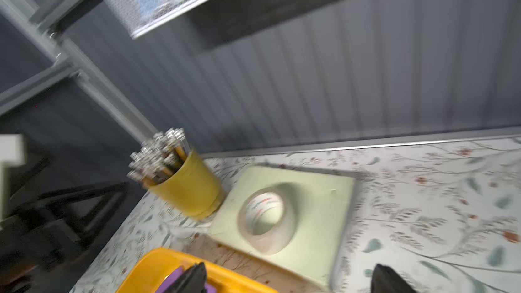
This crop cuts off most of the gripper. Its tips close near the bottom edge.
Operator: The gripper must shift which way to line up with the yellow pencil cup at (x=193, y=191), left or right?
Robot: Hmm, left.
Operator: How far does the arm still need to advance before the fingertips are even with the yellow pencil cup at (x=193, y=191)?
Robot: 0.298 m or so.
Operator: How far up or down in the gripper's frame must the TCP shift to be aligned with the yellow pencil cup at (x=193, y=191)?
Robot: It's 0.166 m down in the gripper's frame.
